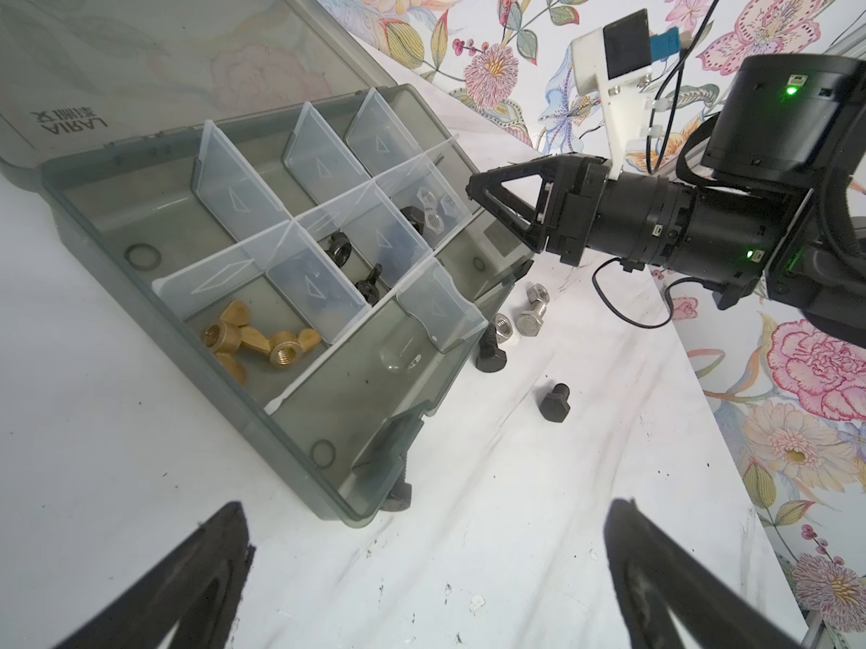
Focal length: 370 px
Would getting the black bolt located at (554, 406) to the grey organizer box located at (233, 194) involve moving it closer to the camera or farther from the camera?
closer
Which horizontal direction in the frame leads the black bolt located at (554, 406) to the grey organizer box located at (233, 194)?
left
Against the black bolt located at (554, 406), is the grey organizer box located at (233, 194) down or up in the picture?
up
